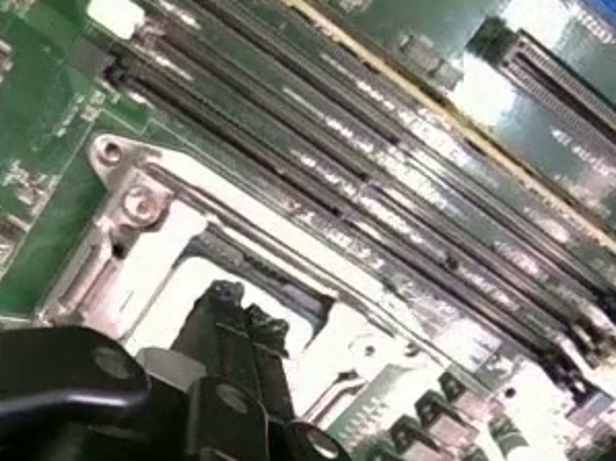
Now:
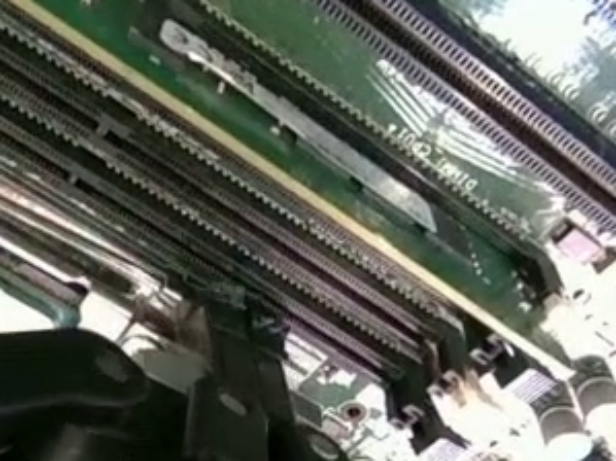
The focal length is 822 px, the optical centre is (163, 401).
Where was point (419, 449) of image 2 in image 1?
[581, 403]
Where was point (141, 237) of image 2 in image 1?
[381, 259]
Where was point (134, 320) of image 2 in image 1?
[367, 321]
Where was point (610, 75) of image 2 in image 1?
out of view
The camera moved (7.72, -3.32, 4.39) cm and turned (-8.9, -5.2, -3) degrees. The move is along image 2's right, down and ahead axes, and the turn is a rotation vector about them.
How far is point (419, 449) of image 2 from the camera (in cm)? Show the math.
Match in image 1: (581, 403)
Lens distortion: small
With the camera's turn undone = (581, 403) rotated by (8.9, 5.2, 3) degrees = (687, 296)
Parallax in x = 687 - 419 = 268 px
Pixels from centre = 687 - 163 = 524 px
Depth = (focal length · move right - pixels from centre · move ahead) / parallax = (822 · 7.72 - 524 · 4.39) / 268 = (6345.84 - 2300.36) / 268 = 4045.48 / 268 = 15.1 cm
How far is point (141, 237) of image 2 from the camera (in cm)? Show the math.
Match in image 1: (381, 259)
Lens distortion: small
With the camera's turn undone = (381, 259) rotated by (8.9, 5.2, 3) degrees = (485, 131)
Parallax in x = 485 - 141 = 344 px
Pixels from centre = 485 - 163 = 322 px
Depth = (focal length · move right - pixels from centre · move ahead) / parallax = (822 · 7.72 - 322 · 4.39) / 344 = (6345.84 - 1413.58) / 344 = 4932.26 / 344 = 14.3 cm
